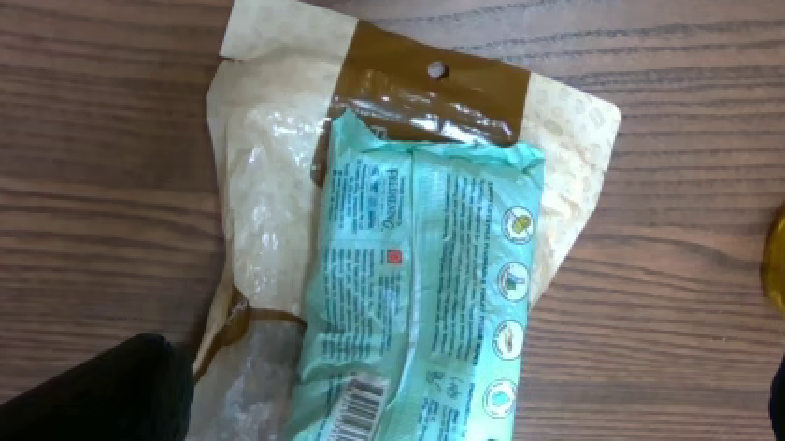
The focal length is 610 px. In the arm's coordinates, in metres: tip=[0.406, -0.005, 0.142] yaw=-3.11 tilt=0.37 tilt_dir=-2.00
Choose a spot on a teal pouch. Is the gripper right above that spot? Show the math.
Teal pouch: pixel (427, 227)
Spot straight below the gripper: (412, 219)
Gap right in the image ≈ 0.005 m
Gap up in the image ≈ -0.003 m
Image right, in the arm's axes = (cos(yaw), sin(yaw)) = (cos(-3.11), sin(-3.11)) = (-1.000, -0.032)
Image up, in the arm's axes = (-sin(yaw), cos(yaw)) = (0.032, -1.000)
Move = gap right · image right + gap up · image up = 0.005 · (-1.000, -0.032) + (-0.003) · (0.032, -1.000) = (-0.005, 0.003) m
Target = tip + move = (0.406, -0.005) + (-0.005, 0.003) = (0.401, -0.002) m
Length of the move = √((-0.005)² + 0.003²) = 0.006 m
Lined up (within 0.02 m)? 0.006 < 0.02, so yes
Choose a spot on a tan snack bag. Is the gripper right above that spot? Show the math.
Tan snack bag: pixel (314, 64)
Spot straight below the gripper: (412, 219)
Gap right in the image ≈ -0.031 m
Gap up in the image ≈ 0.050 m
Image right, in the arm's axes = (cos(yaw), sin(yaw)) = (cos(-3.11), sin(-3.11)) = (-1.000, -0.032)
Image up, in the arm's axes = (-sin(yaw), cos(yaw)) = (0.032, -1.000)
Move = gap right · image right + gap up · image up = -0.031 · (-1.000, -0.032) + 0.050 · (0.032, -1.000) = (0.033, -0.049) m
Target = tip + move = (0.406, -0.005) + (0.033, -0.049) = (0.439, -0.054) m
Length of the move = √(0.033² + (-0.049)²) = 0.059 m
Lined up (within 0.02 m)? 0.059 ≥ 0.02, so no
